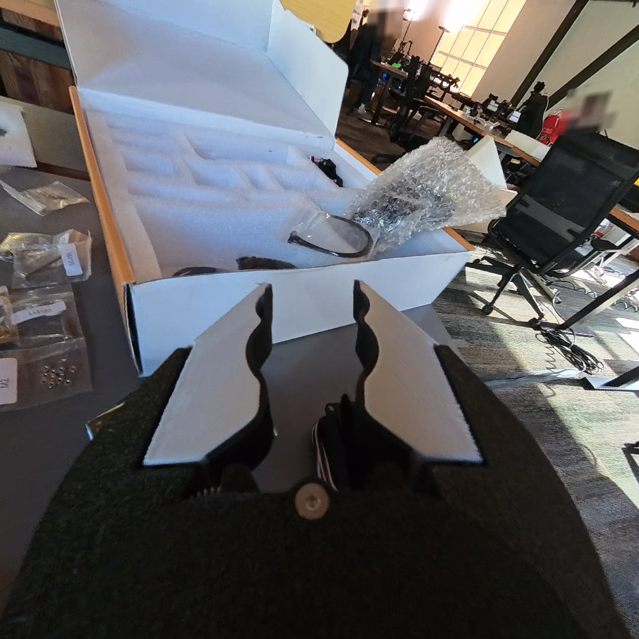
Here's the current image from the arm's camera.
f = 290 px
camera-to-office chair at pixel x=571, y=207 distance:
5 feet
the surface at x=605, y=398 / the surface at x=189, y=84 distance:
8 feet
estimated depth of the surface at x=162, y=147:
1 foot
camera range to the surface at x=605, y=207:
5 feet
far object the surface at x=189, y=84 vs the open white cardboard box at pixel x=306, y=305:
the surface at x=189, y=84
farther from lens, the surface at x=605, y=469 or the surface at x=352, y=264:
the surface at x=605, y=469
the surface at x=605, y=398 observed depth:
6 feet
